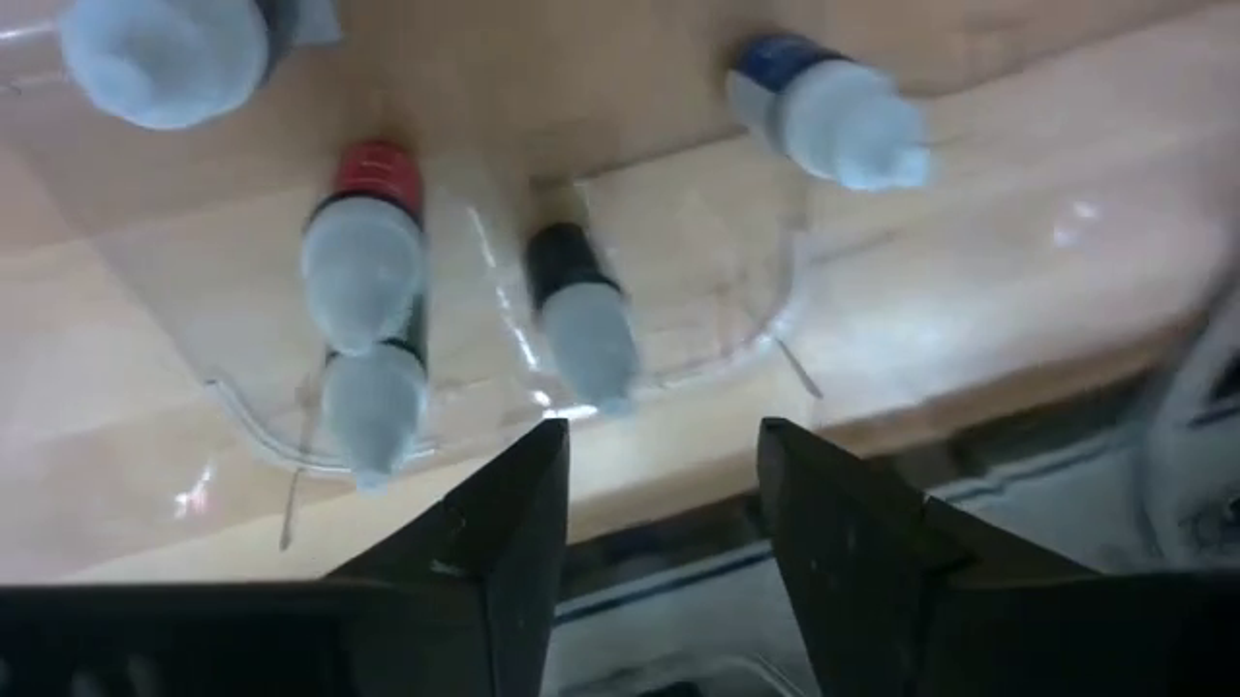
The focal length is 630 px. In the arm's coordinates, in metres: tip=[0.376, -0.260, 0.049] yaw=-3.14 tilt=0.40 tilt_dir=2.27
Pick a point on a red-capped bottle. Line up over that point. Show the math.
Red-capped bottle: at (365, 252)
Where the gripper would land: (601, 285)
Error right in the picture ≈ -0.045 m
Error up in the picture ≈ 0.034 m
Picture right, in the arm's axes = (cos(yaw), sin(yaw)) = (cos(-3.14), sin(-3.14)) = (-1.000, -0.002)
Picture up, in the arm's axes = (-sin(yaw), cos(yaw)) = (0.002, -1.000)
Move = error right · picture right + error up · picture up = -0.045 · (-1.000, -0.002) + 0.034 · (0.002, -1.000) = (0.045, -0.034) m
Goal = tip + move = (0.376, -0.260) + (0.045, -0.034) = (0.421, -0.294) m
Length of the move = √(0.045² + (-0.034)²) = 0.056 m
Lined up before the move (within 0.02 m)? 0.056 ≥ 0.02, so no
